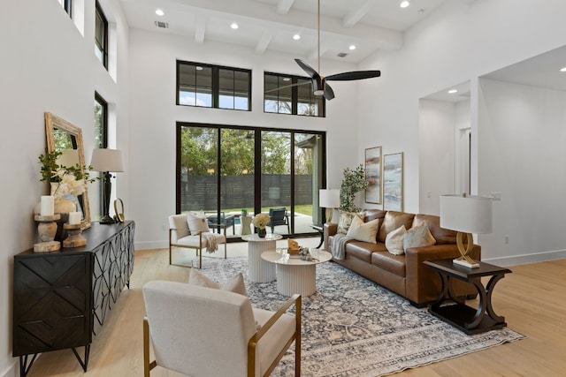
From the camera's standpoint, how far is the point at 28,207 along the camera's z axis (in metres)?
2.29

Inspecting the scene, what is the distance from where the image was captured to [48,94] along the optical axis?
2.61 meters

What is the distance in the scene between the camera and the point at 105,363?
225 cm

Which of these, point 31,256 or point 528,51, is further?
point 528,51

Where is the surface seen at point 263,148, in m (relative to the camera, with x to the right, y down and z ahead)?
(-0.48, -0.96, 7.07)

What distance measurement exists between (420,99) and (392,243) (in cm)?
353

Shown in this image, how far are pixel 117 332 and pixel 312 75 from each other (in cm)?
382

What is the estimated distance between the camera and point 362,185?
7.20 metres

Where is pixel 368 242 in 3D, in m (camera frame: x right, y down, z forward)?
(1.25, 0.79, 4.27)

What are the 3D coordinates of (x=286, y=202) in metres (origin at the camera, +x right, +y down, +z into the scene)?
(0.10, 0.35, 7.32)

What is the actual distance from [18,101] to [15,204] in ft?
2.45

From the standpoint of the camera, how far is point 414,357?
2.27 metres

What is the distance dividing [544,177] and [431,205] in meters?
1.84

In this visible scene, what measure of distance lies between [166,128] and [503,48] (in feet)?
19.9

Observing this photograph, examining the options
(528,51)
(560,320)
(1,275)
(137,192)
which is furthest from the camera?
(137,192)

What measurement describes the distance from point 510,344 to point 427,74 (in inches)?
189

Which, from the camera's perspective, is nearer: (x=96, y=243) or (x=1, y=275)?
(x=1, y=275)

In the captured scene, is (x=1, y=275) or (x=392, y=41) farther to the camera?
(x=392, y=41)

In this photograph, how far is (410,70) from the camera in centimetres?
605

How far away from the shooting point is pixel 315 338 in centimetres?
254

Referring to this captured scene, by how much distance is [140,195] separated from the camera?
598cm

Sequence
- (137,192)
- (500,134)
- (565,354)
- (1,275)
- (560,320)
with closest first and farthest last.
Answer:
(1,275) < (565,354) < (560,320) < (500,134) < (137,192)

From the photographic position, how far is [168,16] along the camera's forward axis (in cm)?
553
